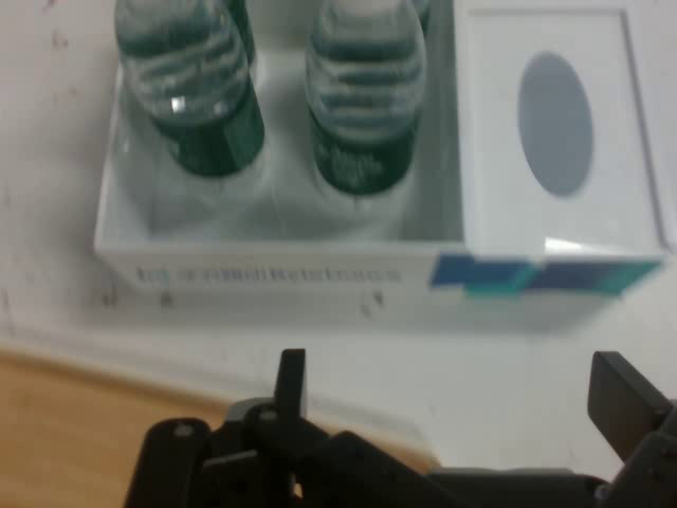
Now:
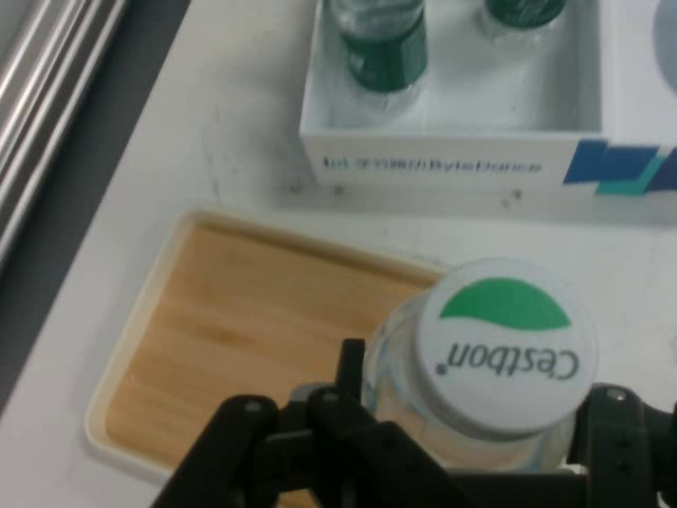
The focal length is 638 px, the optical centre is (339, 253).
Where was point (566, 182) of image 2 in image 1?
[434, 286]
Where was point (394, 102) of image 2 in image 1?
[229, 186]
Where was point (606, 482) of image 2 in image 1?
on the gripper
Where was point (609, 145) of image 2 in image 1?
[473, 261]
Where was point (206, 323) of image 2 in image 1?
out of view
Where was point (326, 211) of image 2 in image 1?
[149, 325]
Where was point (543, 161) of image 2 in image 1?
[401, 270]
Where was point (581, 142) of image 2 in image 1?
[441, 256]
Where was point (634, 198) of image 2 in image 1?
[508, 298]
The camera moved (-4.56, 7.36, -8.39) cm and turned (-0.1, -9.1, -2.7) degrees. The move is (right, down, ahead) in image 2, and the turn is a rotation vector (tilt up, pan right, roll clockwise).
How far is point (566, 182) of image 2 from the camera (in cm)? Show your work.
Same point in image 1: (434, 286)
Lens distortion: small
Corrected for the turn = (434, 286) rotated by (0.1, 9.1, 2.7) degrees = (539, 293)
Parallax in y = 293 - 182 = 111 px
Pixels from centre = 293 - 253 = 40 px
Depth = (focal length * move down - pixels from centre * move ahead) / parallax = (638 * 7.36 - 40 * (-8.39)) / 111 = (4695.68 - (-335.6)) / 111 = 5031.28 / 111 = 45.3 cm
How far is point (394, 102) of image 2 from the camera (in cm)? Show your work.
Same point in image 1: (229, 186)
Lens distortion: small
Corrected for the turn = (229, 186) rotated by (0.1, 9.1, 2.7) degrees = (335, 183)
Parallax in y = 183 - 102 = 81 px
Pixels from centre = 183 - 253 = -70 px
Depth = (focal length * move down - pixels from centre * move ahead) / parallax = (638 * 7.36 - (-70) * (-8.39)) / 81 = (4695.68 - 587.3) / 81 = 4108.38 / 81 = 50.7 cm
